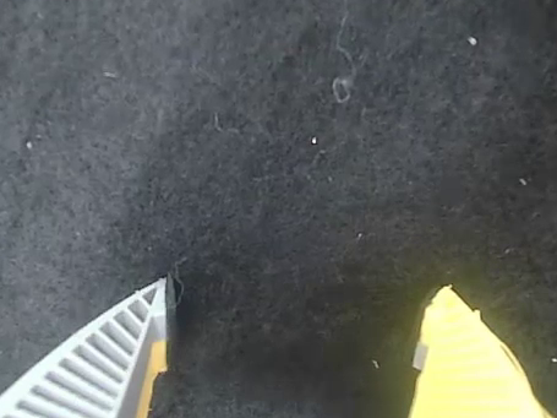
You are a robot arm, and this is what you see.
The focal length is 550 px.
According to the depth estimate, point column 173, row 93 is 12 centimetres from the camera.
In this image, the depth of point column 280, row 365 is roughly 13 centimetres.
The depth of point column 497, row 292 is 13 centimetres.
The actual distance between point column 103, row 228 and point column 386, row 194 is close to 6 centimetres.
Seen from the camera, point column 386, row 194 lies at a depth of 12 centimetres.
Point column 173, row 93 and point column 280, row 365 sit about 7 centimetres from each other.
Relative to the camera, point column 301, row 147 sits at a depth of 12 centimetres.
